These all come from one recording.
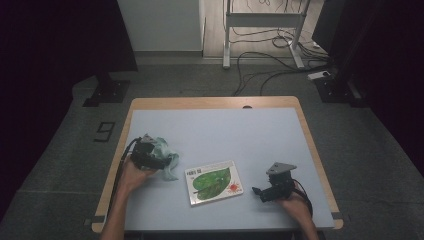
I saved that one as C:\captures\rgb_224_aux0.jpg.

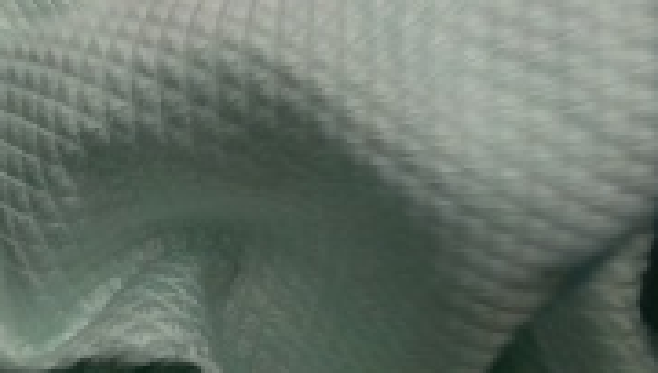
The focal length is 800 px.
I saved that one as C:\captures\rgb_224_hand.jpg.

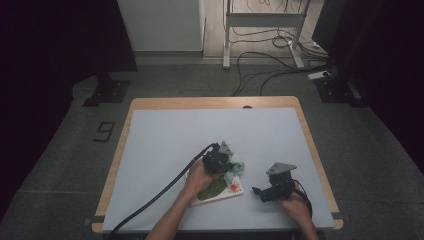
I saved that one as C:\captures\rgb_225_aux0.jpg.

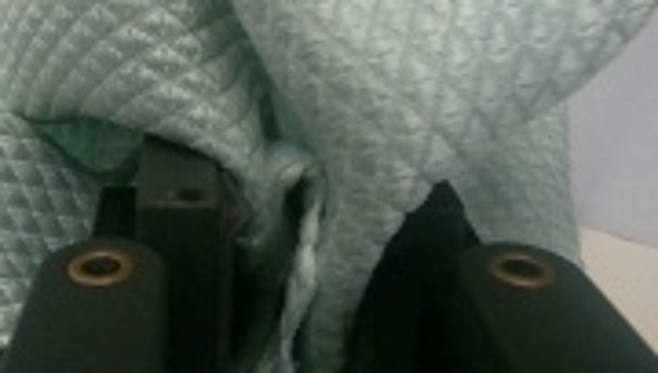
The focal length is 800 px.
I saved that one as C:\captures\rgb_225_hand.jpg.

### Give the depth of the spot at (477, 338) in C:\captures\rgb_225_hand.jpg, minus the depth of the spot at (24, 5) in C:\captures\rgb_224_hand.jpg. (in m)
-0.048

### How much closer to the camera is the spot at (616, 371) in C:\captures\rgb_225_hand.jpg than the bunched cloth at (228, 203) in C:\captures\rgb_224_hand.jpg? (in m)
0.026

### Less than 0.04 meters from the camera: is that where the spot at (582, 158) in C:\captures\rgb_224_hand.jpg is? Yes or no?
no

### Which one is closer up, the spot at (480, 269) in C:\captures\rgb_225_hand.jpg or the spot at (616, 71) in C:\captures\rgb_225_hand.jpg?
spot at (480, 269) in C:\captures\rgb_225_hand.jpg

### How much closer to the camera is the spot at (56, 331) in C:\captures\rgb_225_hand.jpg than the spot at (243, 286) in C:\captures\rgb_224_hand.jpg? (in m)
0.034

